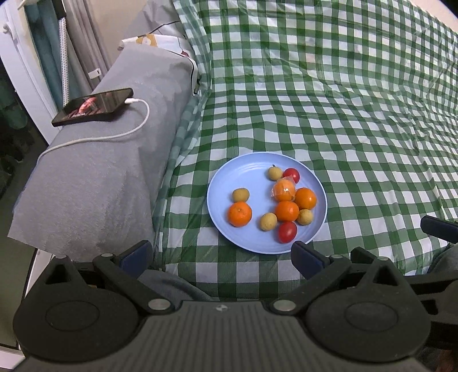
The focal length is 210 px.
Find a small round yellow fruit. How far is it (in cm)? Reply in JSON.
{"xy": [268, 222], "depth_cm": 31.0}
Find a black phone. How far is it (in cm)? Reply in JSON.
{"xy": [102, 106], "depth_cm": 27.7}
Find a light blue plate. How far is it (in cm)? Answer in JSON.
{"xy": [247, 171], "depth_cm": 38.9}
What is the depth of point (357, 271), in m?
0.077
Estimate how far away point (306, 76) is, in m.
0.555
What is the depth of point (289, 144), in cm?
44.4
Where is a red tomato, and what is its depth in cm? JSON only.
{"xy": [288, 229], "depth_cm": 29.7}
